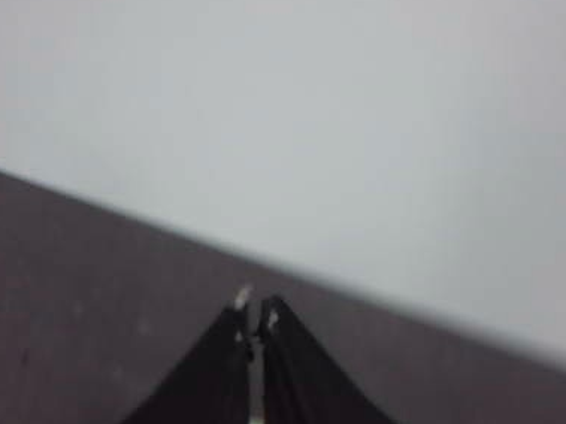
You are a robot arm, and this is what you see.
Find the distance between the surface at (263,241) and the camera. Tell me briefly.
Answer:
It's 84.9cm away.
The surface at (459,179) — depth? Tell me briefly.
Answer:
About 83.0cm from the camera.
Tell me the distance from the viewpoint to the surface at (272,91). Tell me briefly.
Answer:
I'd say 74.6cm.
When you look at this photo, can you tell me which of the two, the surface at (387,229) or the surface at (200,318), is positioned farther away from the camera that took it? Tell me briefly.
Answer:
I'd go with the surface at (387,229).
